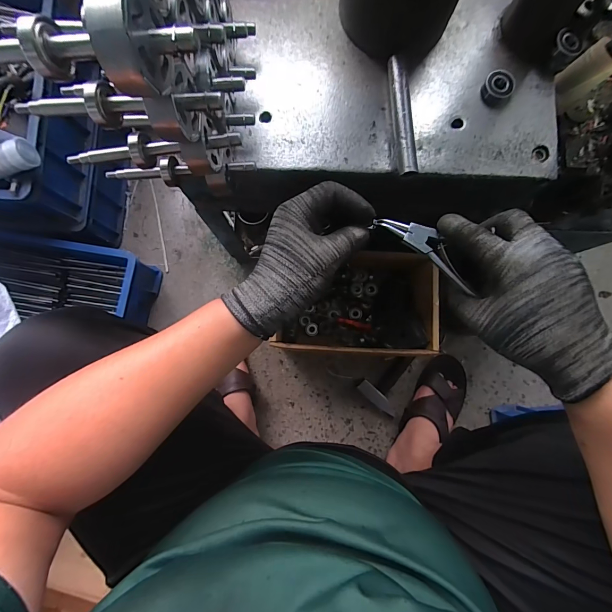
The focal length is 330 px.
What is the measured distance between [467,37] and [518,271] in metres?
0.334

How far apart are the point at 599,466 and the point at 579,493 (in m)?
0.098

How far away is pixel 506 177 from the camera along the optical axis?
379 mm

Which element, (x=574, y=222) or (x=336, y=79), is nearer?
(x=336, y=79)

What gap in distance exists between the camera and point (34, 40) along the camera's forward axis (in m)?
0.185

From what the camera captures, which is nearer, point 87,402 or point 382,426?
point 87,402

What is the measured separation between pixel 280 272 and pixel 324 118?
221mm

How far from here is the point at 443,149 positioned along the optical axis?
0.384 meters

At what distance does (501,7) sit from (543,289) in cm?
38.8

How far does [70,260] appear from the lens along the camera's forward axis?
0.733 metres

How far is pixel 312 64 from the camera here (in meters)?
0.390

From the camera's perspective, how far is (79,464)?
24.6 cm

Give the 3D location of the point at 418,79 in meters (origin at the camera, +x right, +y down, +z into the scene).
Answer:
(0.135, -0.270, 0.391)

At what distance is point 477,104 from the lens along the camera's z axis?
0.388 m

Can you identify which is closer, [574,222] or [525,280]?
[525,280]

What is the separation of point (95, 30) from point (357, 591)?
368 millimetres

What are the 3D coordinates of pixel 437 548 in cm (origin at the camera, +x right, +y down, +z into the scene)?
(12.3, 22.6, 30.5)

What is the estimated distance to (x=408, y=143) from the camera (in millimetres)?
363

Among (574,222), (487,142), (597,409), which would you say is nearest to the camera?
(597,409)

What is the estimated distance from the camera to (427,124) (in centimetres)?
38.6

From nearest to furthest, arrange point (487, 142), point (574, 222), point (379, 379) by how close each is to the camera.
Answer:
point (487, 142)
point (574, 222)
point (379, 379)

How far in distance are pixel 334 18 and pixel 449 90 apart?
0.164m

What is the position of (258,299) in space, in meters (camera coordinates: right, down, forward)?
(-0.041, -0.005, 0.282)
